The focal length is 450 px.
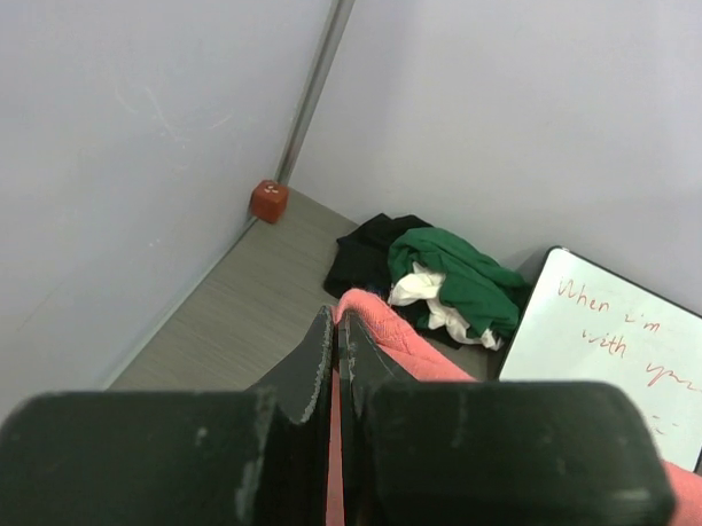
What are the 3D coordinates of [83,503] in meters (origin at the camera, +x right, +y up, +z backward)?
(-0.017, -0.016, -0.029)

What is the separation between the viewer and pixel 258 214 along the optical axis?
34.95 inches

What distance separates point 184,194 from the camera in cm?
56.2

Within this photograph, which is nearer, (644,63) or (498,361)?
(644,63)

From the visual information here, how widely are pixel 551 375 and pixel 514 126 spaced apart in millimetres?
450

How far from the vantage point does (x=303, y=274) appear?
845 millimetres

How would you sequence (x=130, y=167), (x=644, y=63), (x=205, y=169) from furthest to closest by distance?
(x=644, y=63)
(x=205, y=169)
(x=130, y=167)

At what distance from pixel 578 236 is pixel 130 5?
2.651 feet

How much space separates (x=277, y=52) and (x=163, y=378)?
47.5cm

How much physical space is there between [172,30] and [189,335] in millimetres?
444

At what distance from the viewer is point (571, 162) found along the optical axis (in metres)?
0.771

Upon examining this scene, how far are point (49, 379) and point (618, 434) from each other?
1.879ft

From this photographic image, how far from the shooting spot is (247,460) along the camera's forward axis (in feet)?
0.101

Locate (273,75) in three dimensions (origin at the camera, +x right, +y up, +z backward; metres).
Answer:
(-0.110, 0.267, -0.637)

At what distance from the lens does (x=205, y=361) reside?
0.663m

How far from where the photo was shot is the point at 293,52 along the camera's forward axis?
0.662 meters

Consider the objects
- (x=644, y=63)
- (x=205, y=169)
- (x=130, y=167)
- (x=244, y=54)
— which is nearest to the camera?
(x=130, y=167)

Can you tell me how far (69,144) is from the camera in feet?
1.069

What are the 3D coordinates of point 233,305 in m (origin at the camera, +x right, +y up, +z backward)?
(-0.194, -0.070, -0.743)

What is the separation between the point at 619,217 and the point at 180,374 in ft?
2.565

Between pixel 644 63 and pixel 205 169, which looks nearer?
pixel 205 169

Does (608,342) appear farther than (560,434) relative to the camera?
Yes

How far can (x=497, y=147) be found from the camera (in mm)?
795
